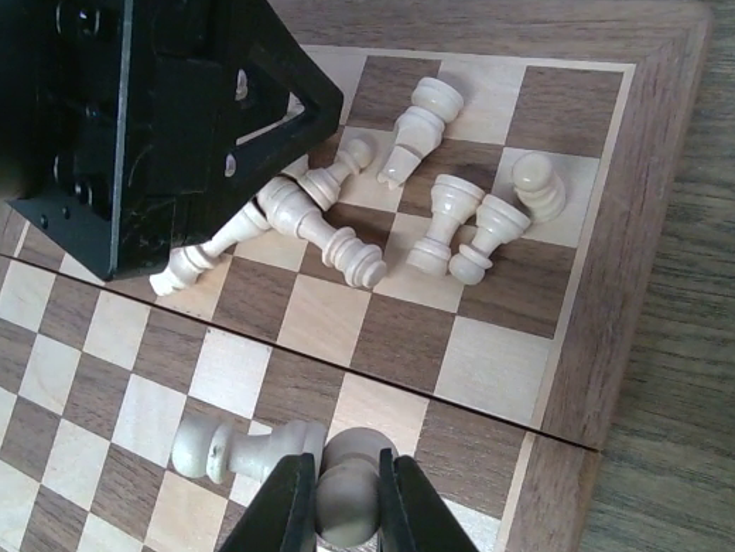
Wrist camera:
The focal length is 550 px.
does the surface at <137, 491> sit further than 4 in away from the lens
Yes.
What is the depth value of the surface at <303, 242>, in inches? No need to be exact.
Roughly 8 in.
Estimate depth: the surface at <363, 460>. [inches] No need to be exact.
Roughly 4 in.
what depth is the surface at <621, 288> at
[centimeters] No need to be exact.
Roughly 17 cm.
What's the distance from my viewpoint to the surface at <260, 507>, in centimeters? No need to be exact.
Roughly 7 cm.
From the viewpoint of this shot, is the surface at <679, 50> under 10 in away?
Yes.
